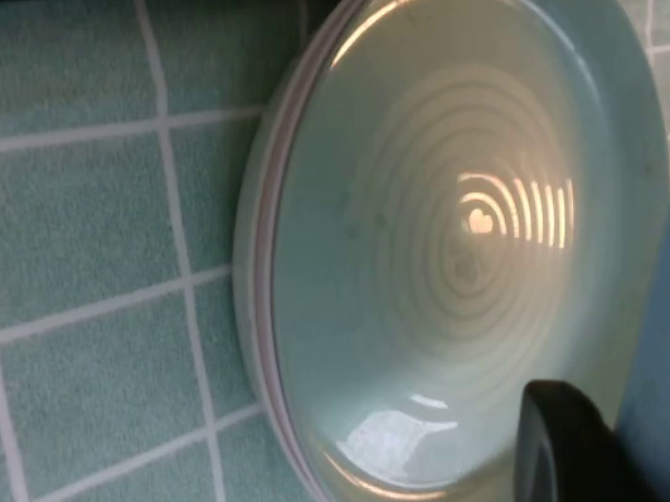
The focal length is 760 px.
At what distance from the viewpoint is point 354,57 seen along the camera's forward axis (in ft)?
0.788

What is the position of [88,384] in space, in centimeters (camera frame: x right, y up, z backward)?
(-6.6, -3.6, -20.6)

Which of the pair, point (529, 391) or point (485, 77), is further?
point (485, 77)

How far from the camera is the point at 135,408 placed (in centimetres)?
21.6

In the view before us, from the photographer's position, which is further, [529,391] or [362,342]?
[362,342]

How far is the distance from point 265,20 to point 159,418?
12.4 cm

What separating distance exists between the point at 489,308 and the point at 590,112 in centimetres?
8.7

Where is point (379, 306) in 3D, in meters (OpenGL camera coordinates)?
(0.015, -0.019, -0.263)

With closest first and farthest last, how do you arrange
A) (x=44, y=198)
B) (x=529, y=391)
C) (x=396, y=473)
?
1. (x=529, y=391)
2. (x=44, y=198)
3. (x=396, y=473)

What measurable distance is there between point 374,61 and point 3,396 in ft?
0.482

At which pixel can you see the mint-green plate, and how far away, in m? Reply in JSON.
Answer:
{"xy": [456, 225], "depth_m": 0.284}

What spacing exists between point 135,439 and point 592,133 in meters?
0.209

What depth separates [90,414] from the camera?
0.206 metres

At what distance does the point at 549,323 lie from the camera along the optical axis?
32.7cm

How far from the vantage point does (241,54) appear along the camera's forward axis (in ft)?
0.759

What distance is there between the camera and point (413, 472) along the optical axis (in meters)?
0.280

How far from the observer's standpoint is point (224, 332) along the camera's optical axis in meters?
0.235

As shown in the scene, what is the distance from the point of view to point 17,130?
187 millimetres
